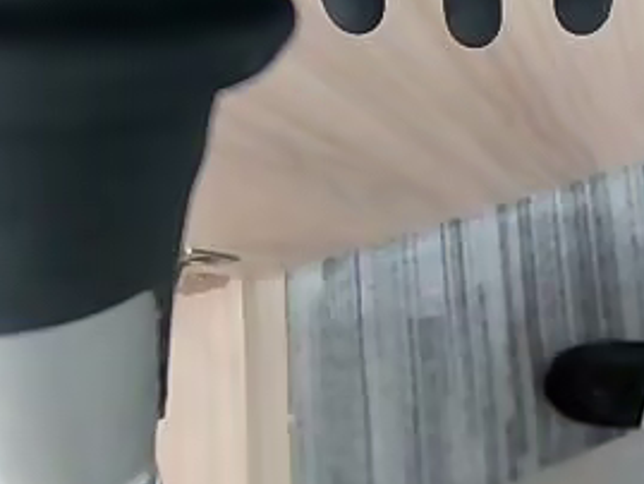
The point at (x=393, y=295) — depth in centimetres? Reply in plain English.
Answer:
Its depth is about 63.4 centimetres.
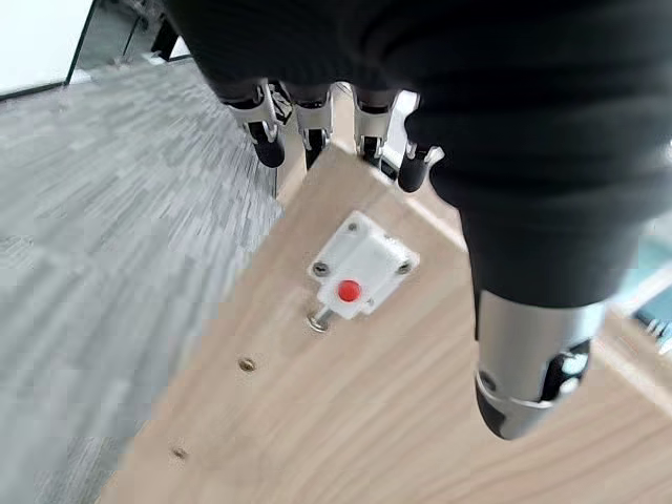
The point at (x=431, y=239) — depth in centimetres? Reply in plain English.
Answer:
Its depth is about 13.5 centimetres.
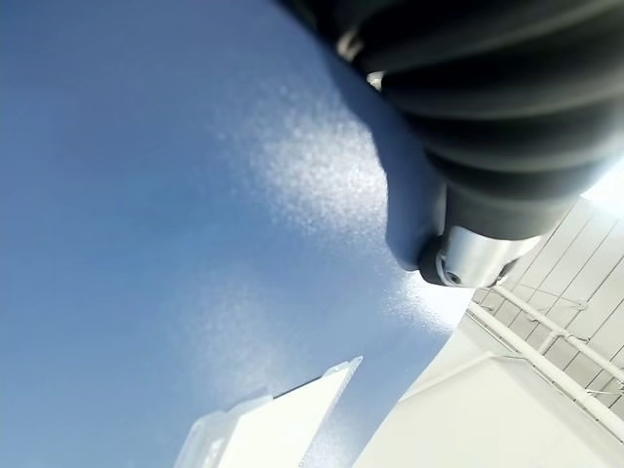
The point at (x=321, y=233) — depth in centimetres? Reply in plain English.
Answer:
Its depth is about 6.4 centimetres.
